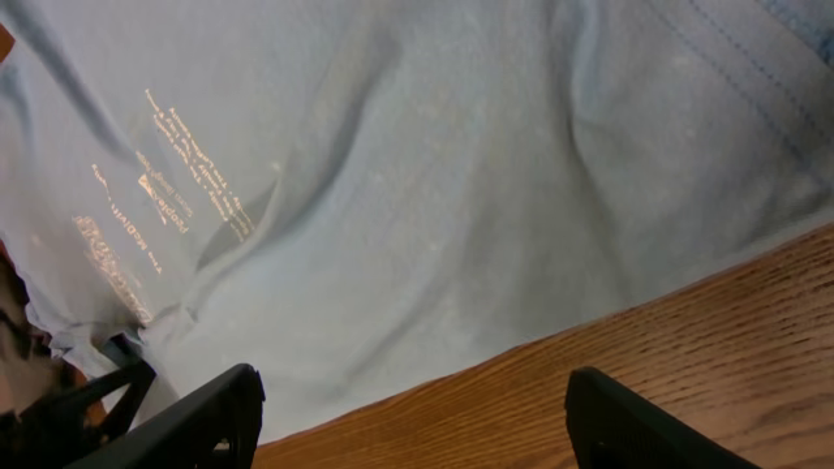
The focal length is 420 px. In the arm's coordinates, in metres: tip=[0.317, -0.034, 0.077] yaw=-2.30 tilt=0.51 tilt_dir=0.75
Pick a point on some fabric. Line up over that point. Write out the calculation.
Fabric: at (343, 190)
Going straight down, the gripper lands at: (522, 249)
Offset right in the image ≈ -0.089 m
Offset up in the image ≈ 0.011 m
Image right, in the arm's axes = (cos(yaw), sin(yaw)) = (cos(-2.30), sin(-2.30)) = (-0.666, -0.746)
Image up, in the arm's axes = (-sin(yaw), cos(yaw)) = (0.746, -0.666)
Move = offset right × image right + offset up × image up = -0.089 × (-0.666, -0.746) + 0.011 × (0.746, -0.666) = (0.067, 0.059) m
Target = tip + move = (0.317, -0.034) + (0.067, 0.059) = (0.384, 0.025) m
Length of the move = √(0.067² + 0.059²) = 0.089 m
Already lined up (within 0.02 m)? 0.089 ≥ 0.02, so no
